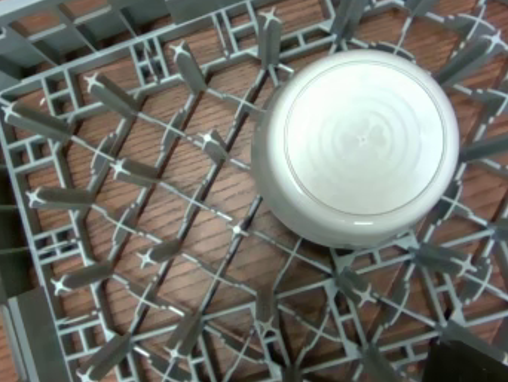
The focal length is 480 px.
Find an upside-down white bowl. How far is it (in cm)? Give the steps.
Pixel: (358, 144)
Edges: (299, 73), (412, 224)
Span in pixels = sqrt((412 - 299)^2 + (224 - 73)^2) = 189 px
Physical span ≈ 9.9 cm
Distance from the camera = focal length * physical span / span in pixels = 480 * 9.9 / 189 = 25.1 cm
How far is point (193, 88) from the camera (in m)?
0.35
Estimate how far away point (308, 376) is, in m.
0.33
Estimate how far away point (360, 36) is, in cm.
34.7
